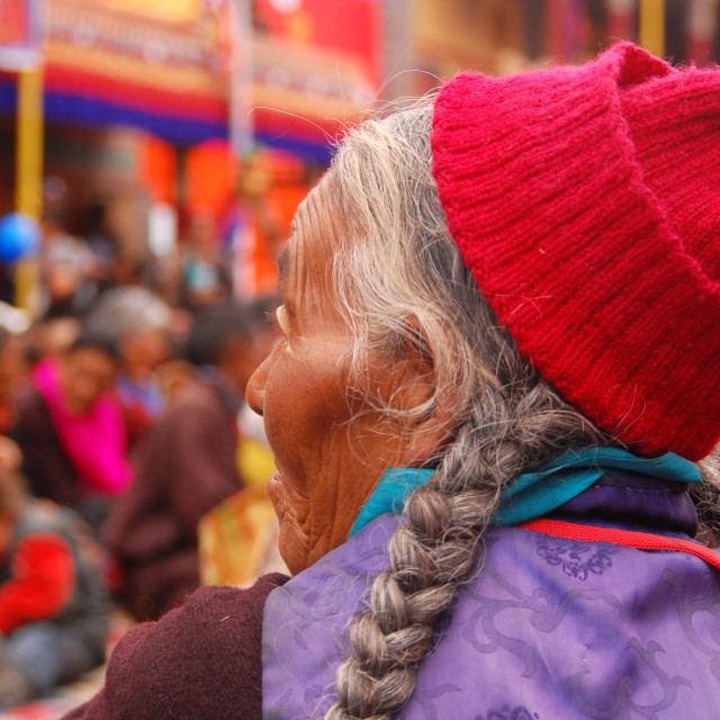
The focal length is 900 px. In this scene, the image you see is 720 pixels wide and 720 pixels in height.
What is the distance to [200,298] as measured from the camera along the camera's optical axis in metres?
9.29

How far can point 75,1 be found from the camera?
29.7 feet

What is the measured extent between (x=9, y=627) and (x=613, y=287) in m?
3.39

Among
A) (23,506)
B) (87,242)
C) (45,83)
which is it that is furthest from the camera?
(87,242)

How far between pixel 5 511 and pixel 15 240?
4774mm

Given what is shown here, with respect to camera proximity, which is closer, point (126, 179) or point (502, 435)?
point (502, 435)

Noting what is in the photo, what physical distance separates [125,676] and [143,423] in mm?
4898

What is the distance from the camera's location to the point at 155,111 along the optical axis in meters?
10.0

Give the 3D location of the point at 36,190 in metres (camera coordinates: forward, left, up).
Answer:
(8.60, 3.10, 1.62)

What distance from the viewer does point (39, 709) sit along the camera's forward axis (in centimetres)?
337

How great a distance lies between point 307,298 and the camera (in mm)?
1011

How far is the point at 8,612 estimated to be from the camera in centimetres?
355

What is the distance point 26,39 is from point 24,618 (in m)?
6.07

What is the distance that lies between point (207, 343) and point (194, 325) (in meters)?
0.29

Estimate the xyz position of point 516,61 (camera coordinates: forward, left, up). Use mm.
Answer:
(10992, -1921, 3657)

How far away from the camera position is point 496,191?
89 cm

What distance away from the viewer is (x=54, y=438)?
4938mm

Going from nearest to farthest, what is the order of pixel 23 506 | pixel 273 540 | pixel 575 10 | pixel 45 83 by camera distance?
pixel 273 540 → pixel 23 506 → pixel 575 10 → pixel 45 83

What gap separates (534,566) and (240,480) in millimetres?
3215

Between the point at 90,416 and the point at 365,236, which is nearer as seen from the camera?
the point at 365,236

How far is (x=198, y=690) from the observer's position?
2.74 ft

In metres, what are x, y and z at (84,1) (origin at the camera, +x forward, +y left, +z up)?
(9.12, 2.80, 3.64)

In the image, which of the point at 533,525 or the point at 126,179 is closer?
the point at 533,525
